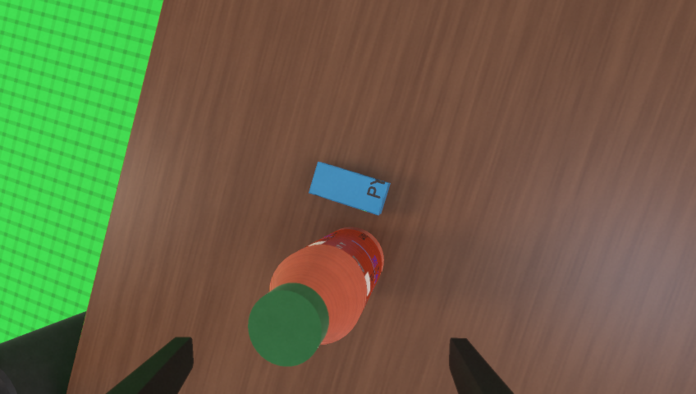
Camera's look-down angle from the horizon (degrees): 80
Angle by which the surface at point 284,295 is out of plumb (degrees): 90
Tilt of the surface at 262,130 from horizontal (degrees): 0
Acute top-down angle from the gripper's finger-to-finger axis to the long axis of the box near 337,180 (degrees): 17
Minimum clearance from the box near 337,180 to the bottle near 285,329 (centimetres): 1.5
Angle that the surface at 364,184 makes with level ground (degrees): 0
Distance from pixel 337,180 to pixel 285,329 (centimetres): 14.5
